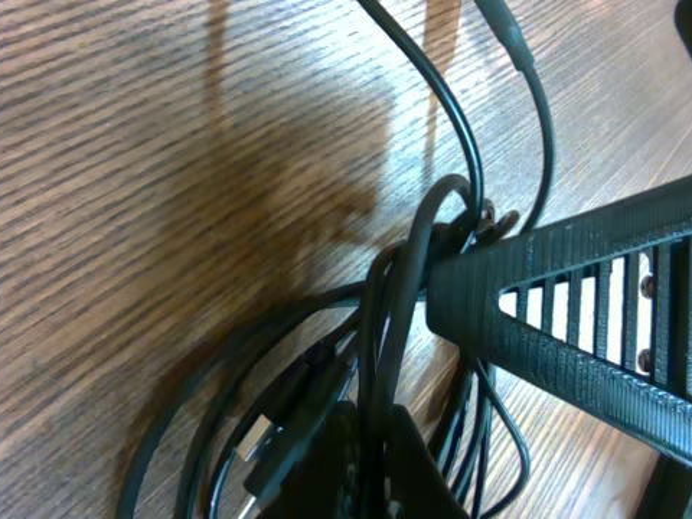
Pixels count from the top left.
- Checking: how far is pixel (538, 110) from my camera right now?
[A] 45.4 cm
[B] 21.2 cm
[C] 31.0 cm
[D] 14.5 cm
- [B]
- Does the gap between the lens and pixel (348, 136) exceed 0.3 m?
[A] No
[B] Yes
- [A]
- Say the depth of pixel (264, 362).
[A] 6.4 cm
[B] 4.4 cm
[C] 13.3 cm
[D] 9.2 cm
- [C]
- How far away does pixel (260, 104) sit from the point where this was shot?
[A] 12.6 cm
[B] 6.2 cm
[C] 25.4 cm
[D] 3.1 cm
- [A]
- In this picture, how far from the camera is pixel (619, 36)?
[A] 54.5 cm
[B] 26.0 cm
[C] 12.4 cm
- [B]
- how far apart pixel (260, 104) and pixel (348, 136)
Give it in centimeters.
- 3.0 cm
